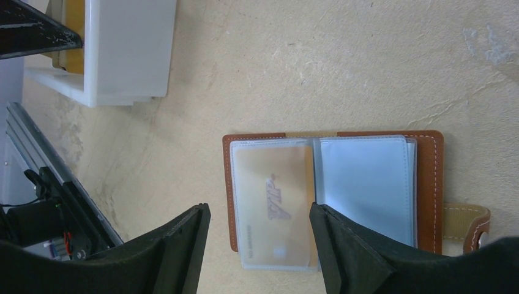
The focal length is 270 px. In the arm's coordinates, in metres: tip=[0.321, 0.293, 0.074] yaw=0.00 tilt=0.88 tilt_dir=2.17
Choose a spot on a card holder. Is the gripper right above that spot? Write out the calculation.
Card holder: pixel (429, 184)
Where the gripper would land: (293, 183)
Error right in the image ≈ 0.079 m
Error up in the image ≈ 0.008 m
Image right, in the arm's axes = (cos(yaw), sin(yaw)) = (cos(0.00), sin(0.00)) = (1.000, 0.000)
Image up, in the arm's axes = (-sin(yaw), cos(yaw)) = (0.000, 1.000)
Move = error right × image right + error up × image up = 0.079 × (1.000, 0.000) + 0.008 × (0.000, 1.000) = (0.079, 0.008) m
New position = tip + move = (0.321, 0.293) + (0.079, 0.008) = (0.400, 0.301) m
Length of the move = √(0.079² + 0.008²) = 0.079 m
Lined up (within 0.02 m)? 0.079 ≥ 0.02, so no
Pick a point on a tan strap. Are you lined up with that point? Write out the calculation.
Tan strap: pixel (468, 223)
Where the gripper would land: (293, 183)
Error right in the image ≈ 0.098 m
Error up in the image ≈ -0.012 m
Image right, in the arm's axes = (cos(yaw), sin(yaw)) = (cos(0.00), sin(0.00)) = (1.000, 0.000)
Image up, in the arm's axes = (-sin(yaw), cos(yaw)) = (0.000, 1.000)
Move = error right × image right + error up × image up = 0.098 × (1.000, 0.000) + (-0.012) × (0.000, 1.000) = (0.098, -0.012) m
New position = tip + move = (0.321, 0.293) + (0.098, -0.012) = (0.419, 0.281) m
Length of the move = √(0.098² + (-0.012)²) = 0.099 m
Lined up (within 0.02 m)? 0.099 ≥ 0.02, so no
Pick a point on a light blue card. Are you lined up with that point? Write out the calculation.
Light blue card: pixel (364, 187)
Where the gripper would land: (293, 183)
Error right in the image ≈ 0.045 m
Error up in the image ≈ 0.002 m
Image right, in the arm's axes = (cos(yaw), sin(yaw)) = (cos(0.00), sin(0.00)) = (1.000, 0.000)
Image up, in the arm's axes = (-sin(yaw), cos(yaw)) = (0.000, 1.000)
Move = error right × image right + error up × image up = 0.045 × (1.000, 0.000) + 0.002 × (0.000, 1.000) = (0.045, 0.002) m
New position = tip + move = (0.321, 0.293) + (0.045, 0.002) = (0.366, 0.295) m
Length of the move = √(0.045² + 0.002²) = 0.045 m
Lined up (within 0.02 m)? 0.045 ≥ 0.02, so no
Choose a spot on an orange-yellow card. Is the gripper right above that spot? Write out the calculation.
Orange-yellow card: pixel (272, 196)
Where the gripper would land: (293, 183)
Error right in the image ≈ -0.014 m
Error up in the image ≈ -0.011 m
Image right, in the arm's axes = (cos(yaw), sin(yaw)) = (cos(0.00), sin(0.00)) = (1.000, 0.000)
Image up, in the arm's axes = (-sin(yaw), cos(yaw)) = (0.000, 1.000)
Move = error right × image right + error up × image up = -0.014 × (1.000, 0.000) + (-0.011) × (0.000, 1.000) = (-0.014, -0.011) m
New position = tip + move = (0.321, 0.293) + (-0.014, -0.011) = (0.307, 0.282) m
Length of the move = √((-0.014)² + (-0.011)²) = 0.018 m
Lined up (within 0.02 m)? 0.018 < 0.02, so yes
